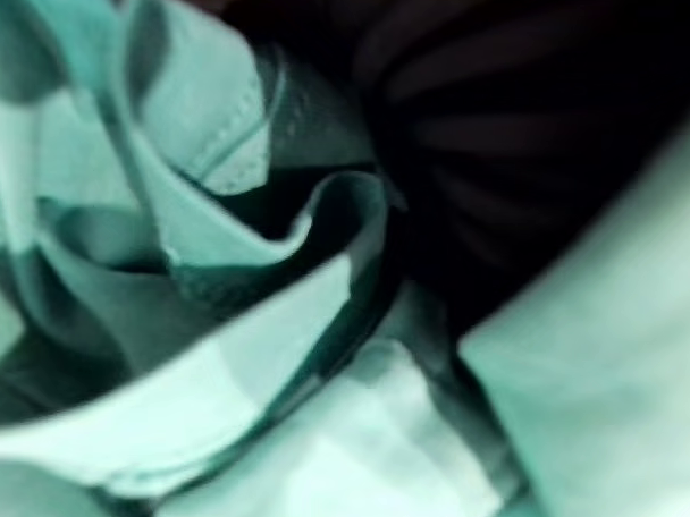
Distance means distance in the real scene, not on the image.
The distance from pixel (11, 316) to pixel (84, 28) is 0.060 m.
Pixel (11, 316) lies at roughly 0.073 m from the camera.
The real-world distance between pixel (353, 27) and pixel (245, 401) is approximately 0.083 m.
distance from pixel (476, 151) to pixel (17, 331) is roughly 0.097 m
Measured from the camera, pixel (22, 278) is 0.075 m away.
